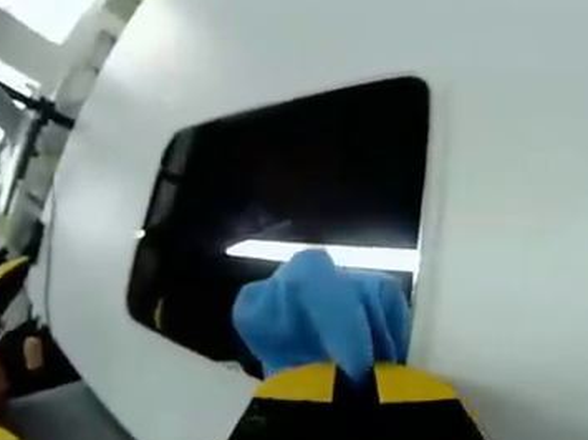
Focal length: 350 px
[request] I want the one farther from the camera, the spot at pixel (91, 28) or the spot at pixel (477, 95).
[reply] the spot at pixel (91, 28)
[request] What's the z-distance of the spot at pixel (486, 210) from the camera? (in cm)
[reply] 12.3 centimetres
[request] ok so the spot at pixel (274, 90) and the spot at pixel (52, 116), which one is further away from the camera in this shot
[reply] the spot at pixel (52, 116)
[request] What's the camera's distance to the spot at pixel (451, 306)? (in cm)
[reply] 12.1 centimetres
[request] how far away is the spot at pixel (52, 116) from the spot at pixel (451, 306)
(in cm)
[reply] 113.6 centimetres
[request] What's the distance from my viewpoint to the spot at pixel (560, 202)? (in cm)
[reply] 10.4 centimetres
